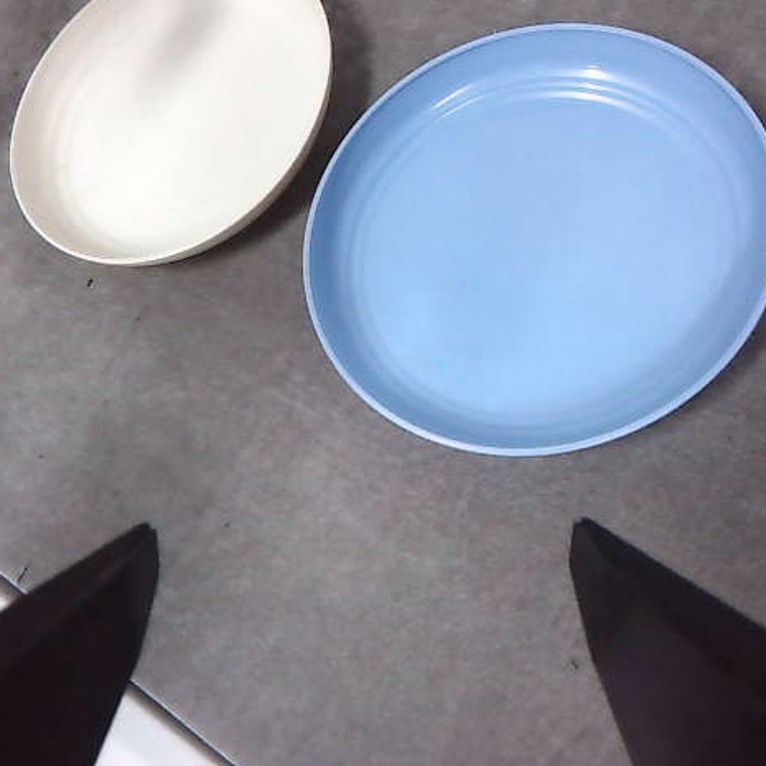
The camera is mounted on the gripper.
what's the side-to-side gap from the fingers to the white plate at x=173, y=106 Left: 108 mm.
How should the TCP move, along its own three axes, to reach the blue plate at x=546, y=226? Right: 82 mm / up: 10 mm / forward: 232 mm.
Say the depth of the white plate at x=173, y=106. Approximately 425 mm.
